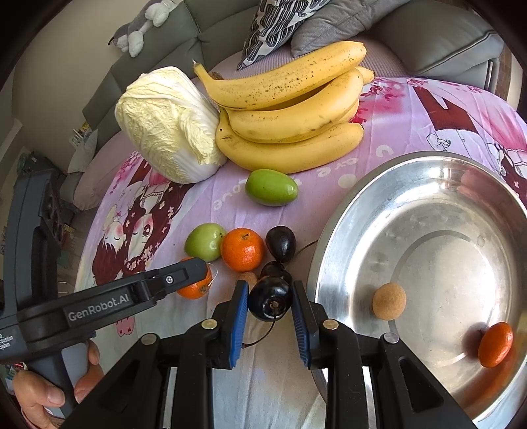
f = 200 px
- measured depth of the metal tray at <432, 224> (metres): 0.135
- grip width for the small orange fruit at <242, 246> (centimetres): 4.1
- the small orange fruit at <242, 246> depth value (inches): 6.8
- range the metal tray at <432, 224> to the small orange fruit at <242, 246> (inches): 6.8
